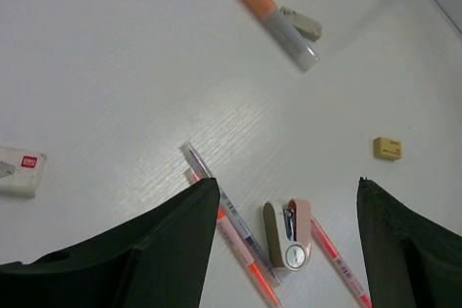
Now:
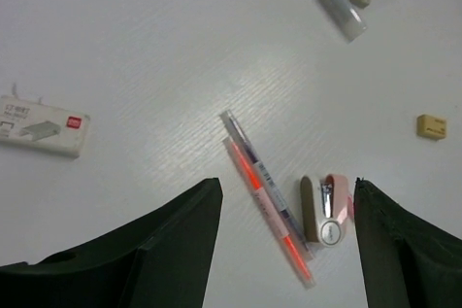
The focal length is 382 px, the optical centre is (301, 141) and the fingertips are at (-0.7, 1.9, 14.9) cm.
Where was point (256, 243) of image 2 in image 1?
[222, 272]
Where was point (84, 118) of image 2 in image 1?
[40, 156]
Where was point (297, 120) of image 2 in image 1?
[257, 149]
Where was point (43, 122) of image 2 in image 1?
out of view
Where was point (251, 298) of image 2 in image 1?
out of view
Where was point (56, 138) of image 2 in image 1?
[10, 178]
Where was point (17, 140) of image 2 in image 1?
out of view
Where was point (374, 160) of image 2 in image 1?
[334, 184]
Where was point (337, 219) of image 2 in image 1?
[301, 242]
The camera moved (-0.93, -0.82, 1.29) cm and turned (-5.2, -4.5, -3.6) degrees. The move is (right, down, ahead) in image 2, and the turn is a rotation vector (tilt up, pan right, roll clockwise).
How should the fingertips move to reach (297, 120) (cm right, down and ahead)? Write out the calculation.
Match in image 1: (257, 149)
Lens distortion: small
Corrected for the turn = (257, 149) rotated by (5.2, 4.5, 3.6) degrees = (288, 113)
Parallax in x = 288 − 297 = -9 px, too small to triangulate
Depth ≈ 36.6 cm
Right of the camera = (x − centre x) × depth / focal length = (297 − 301) × 36.6 / 382 = -0.4 cm
Down from the camera = (y − centre y) × depth / focal length = (120 − 141) × 36.6 / 382 = -2.0 cm
From the fingertips = (right, down, depth) − fingertips = (-0.4, -2.0, 36.6) − (-0.7, 1.9, 14.9) = (0.3, -3.9, 21.7) cm
Between the fingers? no
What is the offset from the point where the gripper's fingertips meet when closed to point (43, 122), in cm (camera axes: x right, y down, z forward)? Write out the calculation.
Match in image 1: out of view, so can't triangulate
Depth ≈ 26.1 cm
Right of the camera ≈ -17.9 cm
Down from the camera ≈ -1.3 cm
From the fingertips = (right, down, depth) − fingertips = (-17.9, -1.3, 26.1) − (-0.7, 1.9, 14.9) = (-17.2, -3.2, 11.2) cm
Between the fingers? no
